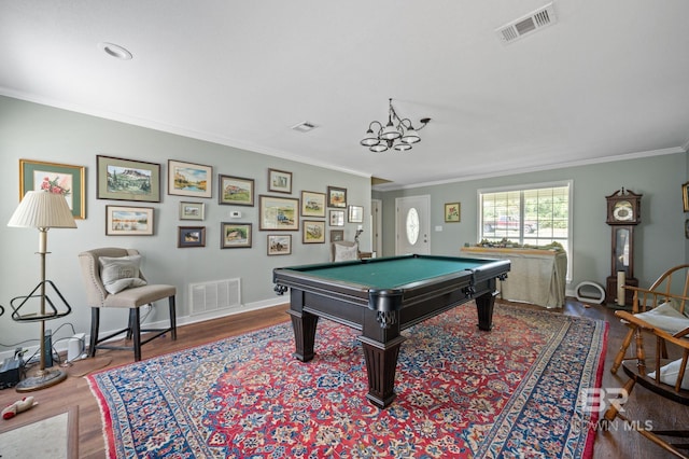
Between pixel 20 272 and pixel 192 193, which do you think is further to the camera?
pixel 192 193

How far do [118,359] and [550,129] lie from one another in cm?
529

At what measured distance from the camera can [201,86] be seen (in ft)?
8.23

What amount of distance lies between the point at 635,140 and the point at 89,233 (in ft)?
22.5

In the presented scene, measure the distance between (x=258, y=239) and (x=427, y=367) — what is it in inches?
118

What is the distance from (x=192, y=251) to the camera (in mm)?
3670

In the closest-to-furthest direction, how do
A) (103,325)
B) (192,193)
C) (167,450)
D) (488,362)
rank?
1. (167,450)
2. (488,362)
3. (103,325)
4. (192,193)

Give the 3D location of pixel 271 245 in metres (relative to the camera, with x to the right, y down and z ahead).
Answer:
(-1.15, 0.25, 4.47)

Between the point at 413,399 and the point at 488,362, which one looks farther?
the point at 488,362

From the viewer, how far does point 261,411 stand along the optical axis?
181 cm

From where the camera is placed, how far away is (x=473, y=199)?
6.36 m

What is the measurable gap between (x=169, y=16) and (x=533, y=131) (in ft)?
12.9

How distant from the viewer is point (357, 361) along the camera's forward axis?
2.48 m

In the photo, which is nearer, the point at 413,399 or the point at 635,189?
the point at 413,399

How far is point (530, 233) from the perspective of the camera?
221 inches

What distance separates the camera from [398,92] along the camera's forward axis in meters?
2.56

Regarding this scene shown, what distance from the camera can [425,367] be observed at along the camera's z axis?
236cm

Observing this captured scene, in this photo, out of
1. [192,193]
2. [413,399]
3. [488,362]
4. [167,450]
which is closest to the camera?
[167,450]

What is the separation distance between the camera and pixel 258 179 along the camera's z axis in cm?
431

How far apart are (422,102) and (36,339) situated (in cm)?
435

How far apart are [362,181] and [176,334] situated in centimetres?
433

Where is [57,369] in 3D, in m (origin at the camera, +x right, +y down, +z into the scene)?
(-2.45, 1.19, 2.42)

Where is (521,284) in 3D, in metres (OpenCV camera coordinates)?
(2.87, 0.90, 4.59)
